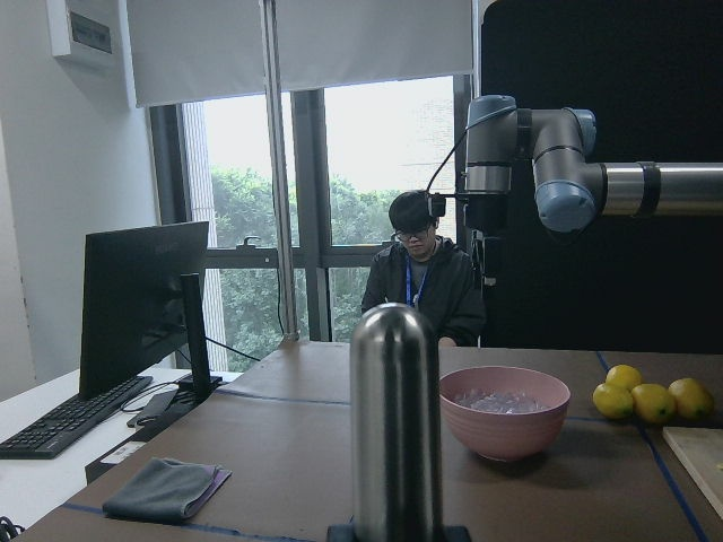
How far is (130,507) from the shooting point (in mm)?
674

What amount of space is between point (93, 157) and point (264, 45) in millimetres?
1474

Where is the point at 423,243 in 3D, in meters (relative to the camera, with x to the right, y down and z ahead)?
(0.254, -0.128, 2.189)

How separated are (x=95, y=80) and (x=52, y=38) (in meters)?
0.263

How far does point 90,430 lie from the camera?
117.2 centimetres

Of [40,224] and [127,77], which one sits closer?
[40,224]

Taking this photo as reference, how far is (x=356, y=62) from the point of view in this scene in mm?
2409

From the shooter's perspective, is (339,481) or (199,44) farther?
(199,44)

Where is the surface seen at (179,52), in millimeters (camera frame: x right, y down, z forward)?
(-907, -1100, 2602)

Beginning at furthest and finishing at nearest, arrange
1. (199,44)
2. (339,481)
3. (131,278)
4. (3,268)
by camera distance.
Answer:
(199,44) → (3,268) → (131,278) → (339,481)

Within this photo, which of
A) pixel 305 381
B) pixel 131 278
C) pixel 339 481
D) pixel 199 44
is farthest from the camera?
pixel 199 44

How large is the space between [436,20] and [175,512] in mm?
2246

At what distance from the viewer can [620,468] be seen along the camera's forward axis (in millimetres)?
732

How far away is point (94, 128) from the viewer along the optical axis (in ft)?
8.010

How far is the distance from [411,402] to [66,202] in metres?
2.530

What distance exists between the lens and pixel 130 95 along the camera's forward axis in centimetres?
268.6

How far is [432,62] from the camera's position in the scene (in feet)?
7.690

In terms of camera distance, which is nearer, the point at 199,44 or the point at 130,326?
the point at 130,326

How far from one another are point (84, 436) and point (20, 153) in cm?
143.2

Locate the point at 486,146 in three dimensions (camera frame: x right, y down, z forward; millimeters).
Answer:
(196, -202, 828)

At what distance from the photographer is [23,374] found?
211.6 centimetres

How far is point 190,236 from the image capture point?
131.9 centimetres

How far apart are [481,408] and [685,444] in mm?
294
